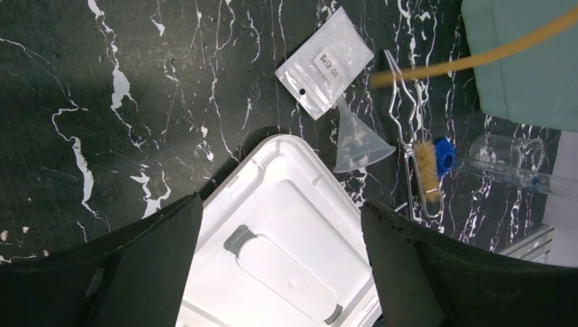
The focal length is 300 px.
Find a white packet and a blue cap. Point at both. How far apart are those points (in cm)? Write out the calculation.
White packet: at (322, 68), depth ≈ 26.3 cm
Blue cap: at (444, 148), depth ≈ 38.8 cm
Offset in the image plane ≈ 19.0 cm
Depth offset = 38.8 - 26.3 = 12.5 cm
Straight-line distance = √(offset in the image plane² + depth offset²) = √(19.0² + 12.5²) = 22.7 cm
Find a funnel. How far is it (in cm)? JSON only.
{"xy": [362, 148], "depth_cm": 33.0}
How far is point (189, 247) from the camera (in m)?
0.132
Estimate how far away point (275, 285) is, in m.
0.315
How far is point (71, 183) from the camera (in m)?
0.211
